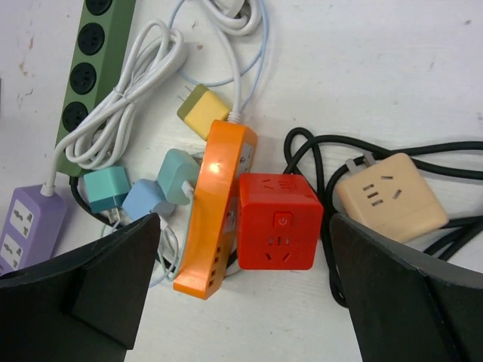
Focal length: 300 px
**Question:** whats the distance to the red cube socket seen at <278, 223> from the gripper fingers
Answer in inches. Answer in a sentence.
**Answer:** Measured from the fingertips, the red cube socket seen at <278, 223> is 2.7 inches away.

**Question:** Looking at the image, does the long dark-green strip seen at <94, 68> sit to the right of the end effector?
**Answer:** no

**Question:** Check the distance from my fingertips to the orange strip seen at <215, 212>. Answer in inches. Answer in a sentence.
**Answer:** The distance from the fingertips to the orange strip seen at <215, 212> is 4.2 inches.

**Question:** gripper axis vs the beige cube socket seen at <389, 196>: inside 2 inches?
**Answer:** no

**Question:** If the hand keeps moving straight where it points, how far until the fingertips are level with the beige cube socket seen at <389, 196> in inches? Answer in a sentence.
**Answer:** The approach depth from the fingertips to the beige cube socket seen at <389, 196> is about 1.8 inches.

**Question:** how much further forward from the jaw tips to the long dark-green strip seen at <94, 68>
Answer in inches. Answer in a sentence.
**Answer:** The approach-axis offset between the TCP and the long dark-green strip seen at <94, 68> is 8.9 inches.

